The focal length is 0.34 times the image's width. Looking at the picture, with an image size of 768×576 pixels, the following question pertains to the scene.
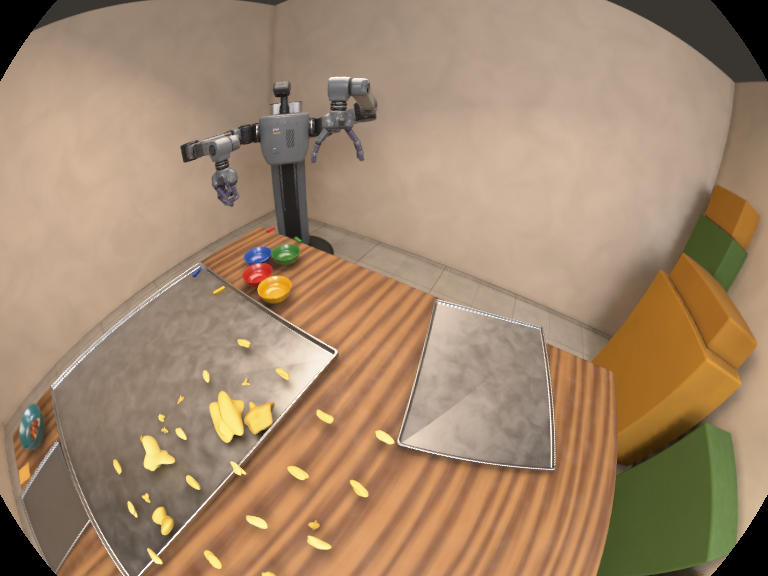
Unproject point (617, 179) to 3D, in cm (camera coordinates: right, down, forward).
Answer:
(162.3, -75.4, 120.1)

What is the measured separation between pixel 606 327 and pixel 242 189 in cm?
393.6

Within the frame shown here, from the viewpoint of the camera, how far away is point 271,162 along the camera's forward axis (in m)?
1.311

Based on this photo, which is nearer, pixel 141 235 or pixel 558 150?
pixel 558 150

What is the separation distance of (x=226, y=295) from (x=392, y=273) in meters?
1.537

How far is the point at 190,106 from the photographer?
1.478 meters

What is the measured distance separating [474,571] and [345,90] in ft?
4.364

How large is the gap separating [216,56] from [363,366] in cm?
284.9

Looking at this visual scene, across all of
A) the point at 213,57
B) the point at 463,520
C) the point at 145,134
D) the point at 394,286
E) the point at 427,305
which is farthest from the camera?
the point at 213,57

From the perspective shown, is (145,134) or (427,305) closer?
(427,305)

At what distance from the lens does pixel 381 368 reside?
2.257ft

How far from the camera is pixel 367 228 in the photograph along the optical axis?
2.572 m

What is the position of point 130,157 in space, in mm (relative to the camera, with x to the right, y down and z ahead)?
(-2047, -1054, 1215)

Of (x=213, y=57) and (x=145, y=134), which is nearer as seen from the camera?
(x=145, y=134)

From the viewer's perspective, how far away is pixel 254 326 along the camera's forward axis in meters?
0.742

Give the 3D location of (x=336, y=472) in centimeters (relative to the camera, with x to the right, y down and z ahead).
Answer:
(-10.2, 39.7, 46.3)

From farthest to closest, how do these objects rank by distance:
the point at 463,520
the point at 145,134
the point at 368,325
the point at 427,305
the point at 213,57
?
the point at 213,57 → the point at 145,134 → the point at 427,305 → the point at 368,325 → the point at 463,520

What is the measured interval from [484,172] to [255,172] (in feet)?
7.813

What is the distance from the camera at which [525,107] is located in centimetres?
130.3

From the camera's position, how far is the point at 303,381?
2.047 ft

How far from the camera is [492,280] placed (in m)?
2.193

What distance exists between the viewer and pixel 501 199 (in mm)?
1777

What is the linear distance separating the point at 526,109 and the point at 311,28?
80.70 inches
